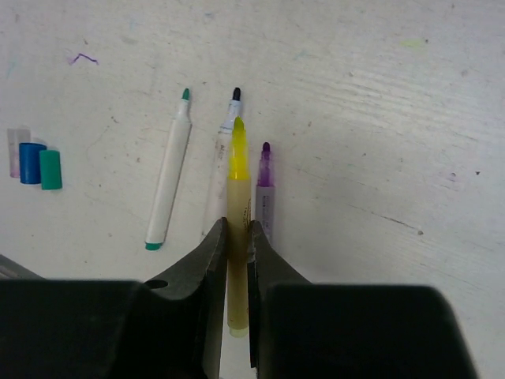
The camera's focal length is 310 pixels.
The estimated width of the pen at [181, 125] is 1.3 cm.
At its longest, the teal-green cap at [50, 157] measures roughly 3.0 cm.
Along the camera's viewing axis, the blue cap at [28, 149] is 23.3 cm out.
In the real world, the longest dimension of the pen at [181, 125] is about 11.1 cm.
